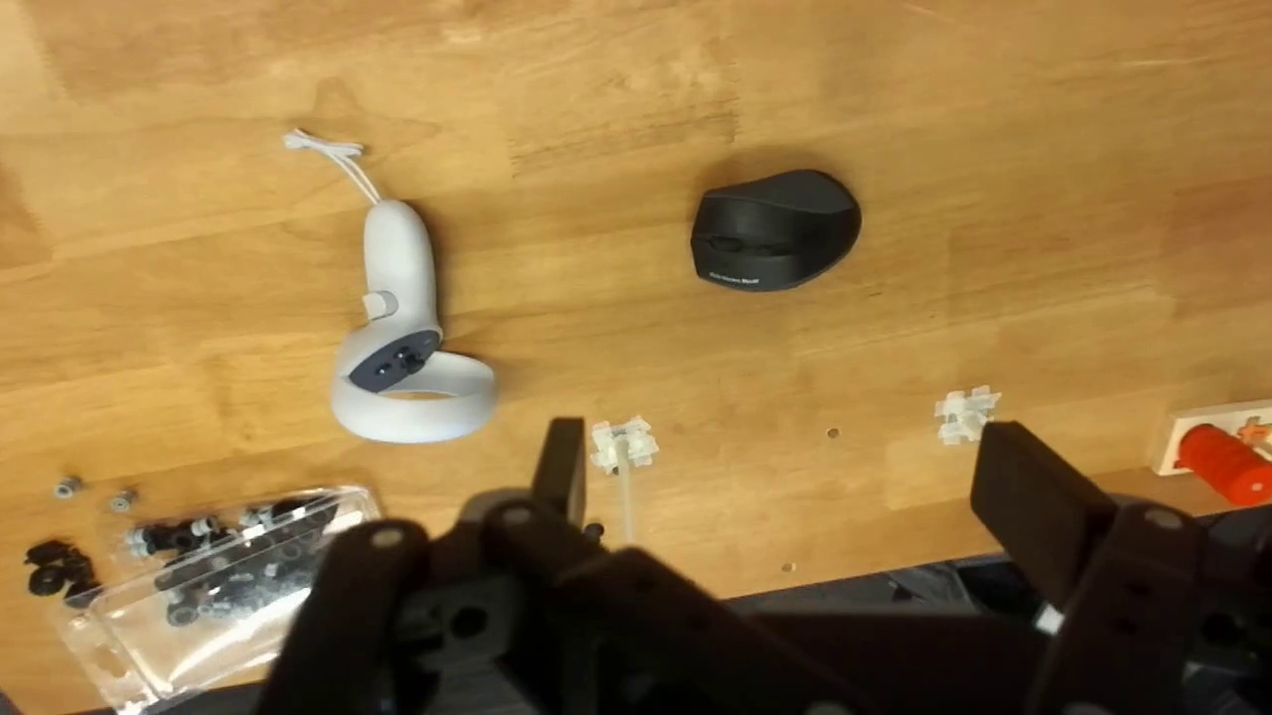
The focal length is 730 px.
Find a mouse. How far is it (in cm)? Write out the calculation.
Location: (775, 221)
Edges: (692, 252), (860, 212)
Span in the image = √((860 − 692)² + (252 − 212)²) = 173 px
Real span ≈ 10.1 cm
Depth = focal length × real span / span in the image = 730 × 10.1 / 173 = 42.6 cm
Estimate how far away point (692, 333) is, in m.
0.484
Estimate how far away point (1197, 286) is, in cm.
49.9
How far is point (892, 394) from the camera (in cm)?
52.2
